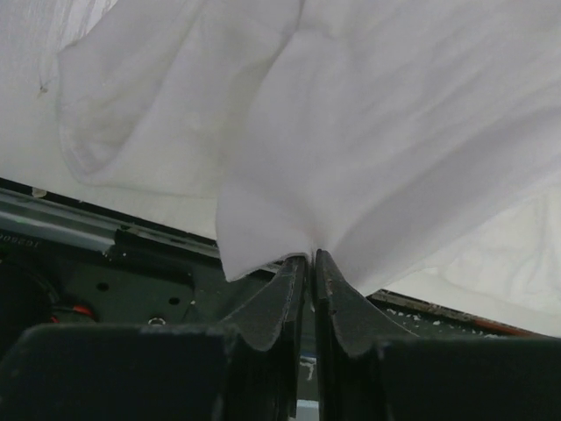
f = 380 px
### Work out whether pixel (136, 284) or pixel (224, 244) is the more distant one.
Pixel (136, 284)

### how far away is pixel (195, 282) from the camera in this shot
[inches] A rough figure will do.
9in

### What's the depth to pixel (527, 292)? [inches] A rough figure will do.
12in

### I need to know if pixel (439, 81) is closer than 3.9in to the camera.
No

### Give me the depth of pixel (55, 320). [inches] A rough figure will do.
9in

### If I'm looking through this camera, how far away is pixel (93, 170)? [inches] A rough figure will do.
8in

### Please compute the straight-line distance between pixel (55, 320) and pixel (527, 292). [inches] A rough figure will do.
14in

